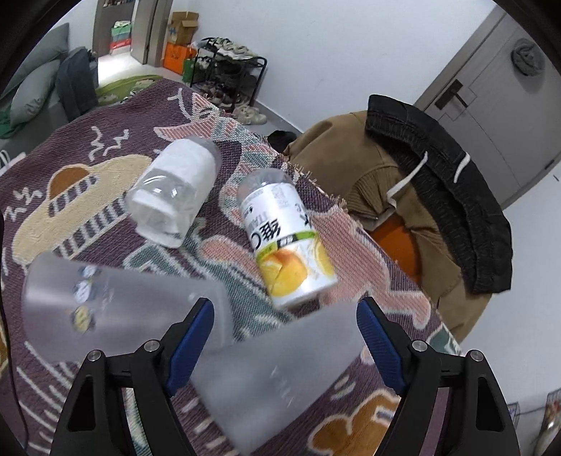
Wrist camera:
Relative to the camera, the spot at 321,130 sits at a depth of 43.6 centimeters.
The depth of the spot at 404,316 is 23.3 centimeters.
The vector from the spot at 321,130 to the spot at 461,299 has a length of 44.4 centimeters.
Measured from the camera, the farther of the spot at 340,85 and the spot at 461,299 is the spot at 340,85.
The spot at 308,273 lies at roughly 16.8 centimeters from the camera.
The distance from the spot at 308,273 to the spot at 340,85 is 146.6 centimeters.
From the lens, the spot at 471,274 is about 28.7 centimeters away.
From the viewpoint of this photo, the spot at 208,147 is 20.1 centimeters away.
